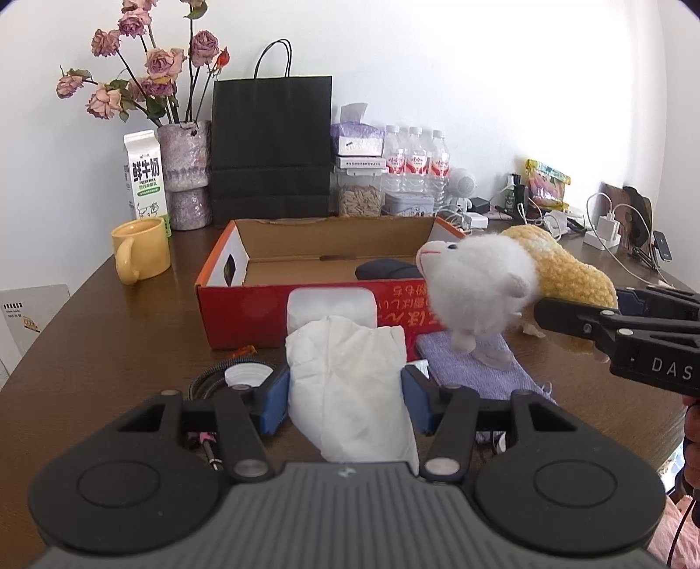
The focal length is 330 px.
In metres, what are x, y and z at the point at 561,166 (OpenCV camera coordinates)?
(0.722, -0.422, 0.870)

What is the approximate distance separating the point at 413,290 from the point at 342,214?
44.7 centimetres

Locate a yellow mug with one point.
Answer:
(140, 249)

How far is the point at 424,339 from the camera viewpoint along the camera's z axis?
32.8 centimetres

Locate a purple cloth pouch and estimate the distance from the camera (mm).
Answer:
(476, 372), 286 mm

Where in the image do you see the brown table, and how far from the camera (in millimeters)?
(109, 350), 289 millimeters

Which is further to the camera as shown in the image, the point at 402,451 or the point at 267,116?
the point at 267,116

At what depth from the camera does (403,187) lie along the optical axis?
2.515 feet

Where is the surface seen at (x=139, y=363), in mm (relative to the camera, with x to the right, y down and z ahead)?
(-212, 72, 279)

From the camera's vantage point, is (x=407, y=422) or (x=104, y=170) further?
(x=104, y=170)

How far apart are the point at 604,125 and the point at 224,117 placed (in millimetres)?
1273

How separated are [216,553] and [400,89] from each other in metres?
0.871

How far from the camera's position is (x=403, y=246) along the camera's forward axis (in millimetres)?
530

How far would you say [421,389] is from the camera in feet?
0.352

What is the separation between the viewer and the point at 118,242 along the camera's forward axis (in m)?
0.400

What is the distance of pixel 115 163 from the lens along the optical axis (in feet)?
2.063

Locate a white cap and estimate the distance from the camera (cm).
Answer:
(245, 374), 25.3 cm

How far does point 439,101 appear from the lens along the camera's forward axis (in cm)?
72.7

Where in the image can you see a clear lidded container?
(330, 306)

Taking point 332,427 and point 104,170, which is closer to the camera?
point 332,427

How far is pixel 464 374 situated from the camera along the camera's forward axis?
0.929ft

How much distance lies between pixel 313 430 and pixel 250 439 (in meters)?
0.057

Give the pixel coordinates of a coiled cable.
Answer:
(205, 381)
